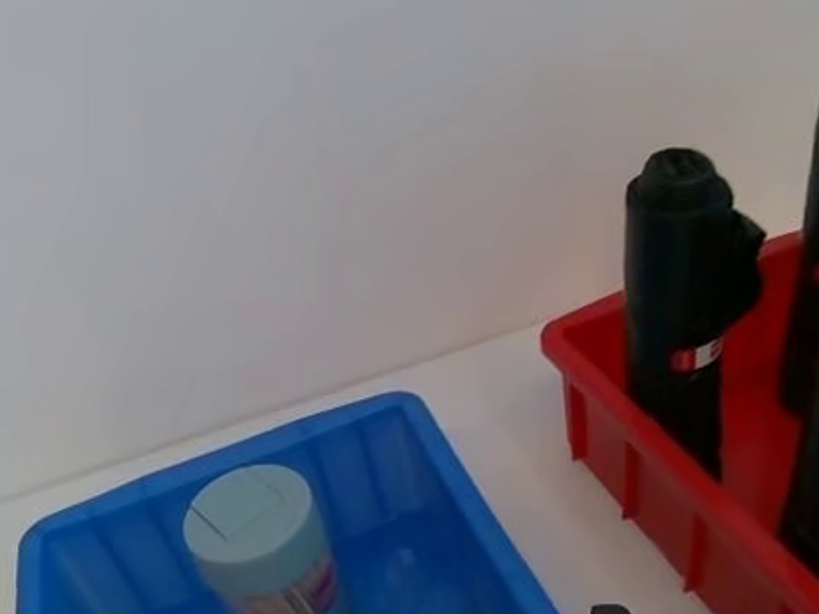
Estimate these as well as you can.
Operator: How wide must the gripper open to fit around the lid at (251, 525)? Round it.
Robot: 5 centimetres.
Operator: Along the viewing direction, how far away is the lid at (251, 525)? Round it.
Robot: 28 centimetres.
